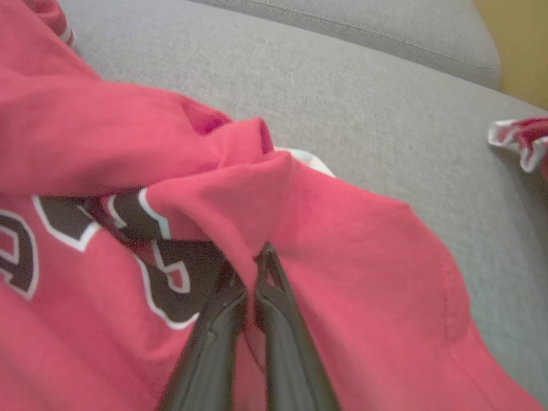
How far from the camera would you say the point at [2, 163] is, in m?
0.074 m
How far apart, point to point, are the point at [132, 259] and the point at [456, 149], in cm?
20.4 cm
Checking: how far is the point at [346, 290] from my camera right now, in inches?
4.2 in
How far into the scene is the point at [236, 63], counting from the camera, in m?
0.195 m
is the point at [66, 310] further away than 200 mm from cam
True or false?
false
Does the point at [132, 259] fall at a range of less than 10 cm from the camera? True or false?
true
